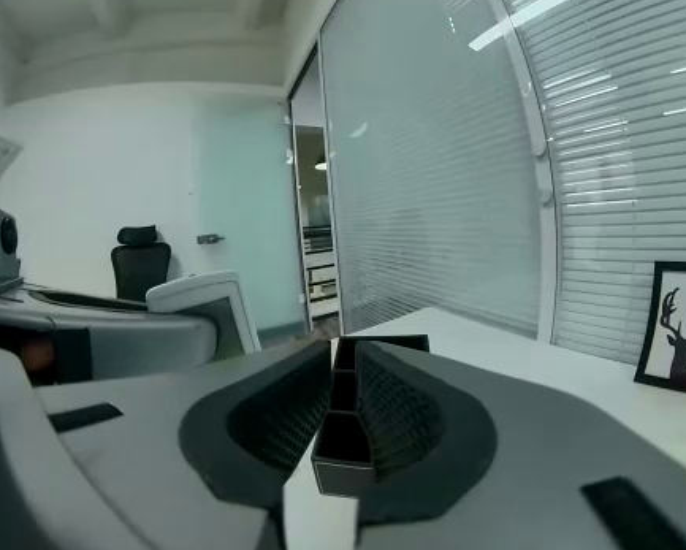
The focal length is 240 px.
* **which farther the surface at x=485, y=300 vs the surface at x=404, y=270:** the surface at x=404, y=270
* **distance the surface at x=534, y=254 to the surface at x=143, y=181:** 2555 mm
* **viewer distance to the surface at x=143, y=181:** 1608 mm
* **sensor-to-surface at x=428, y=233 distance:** 754 mm
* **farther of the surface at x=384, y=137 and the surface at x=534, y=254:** the surface at x=384, y=137
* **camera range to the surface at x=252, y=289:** 2201 mm
